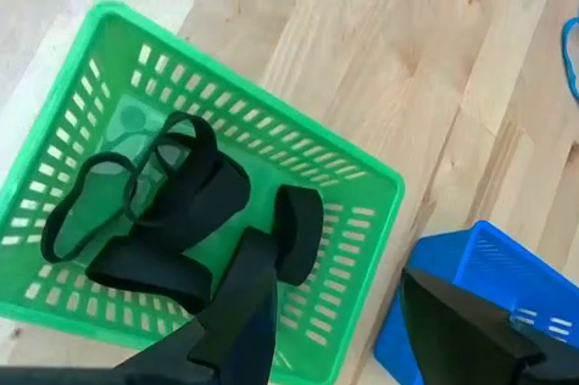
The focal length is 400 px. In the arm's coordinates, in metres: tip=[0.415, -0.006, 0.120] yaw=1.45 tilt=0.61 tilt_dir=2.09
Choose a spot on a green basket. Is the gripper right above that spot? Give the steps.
Green basket: at (26, 232)
Going straight down, the gripper lands at: (224, 260)
Offset right in the image ≈ -0.081 m
Offset up in the image ≈ 0.015 m
Image right, in the arm's axes = (cos(yaw), sin(yaw)) = (cos(1.45), sin(1.45)) = (0.121, 0.993)
Image up, in the arm's axes = (-sin(yaw), cos(yaw)) = (-0.993, 0.121)
Move = offset right × image right + offset up × image up = -0.081 × (0.121, 0.993) + 0.015 × (-0.993, 0.121) = (-0.025, -0.079) m
New position = tip + move = (0.415, -0.006) + (-0.025, -0.079) = (0.390, -0.085) m
Length of the move = √((-0.025)² + (-0.079)²) = 0.083 m
Lined up (within 0.02 m)? 0.083 ≥ 0.02, so no
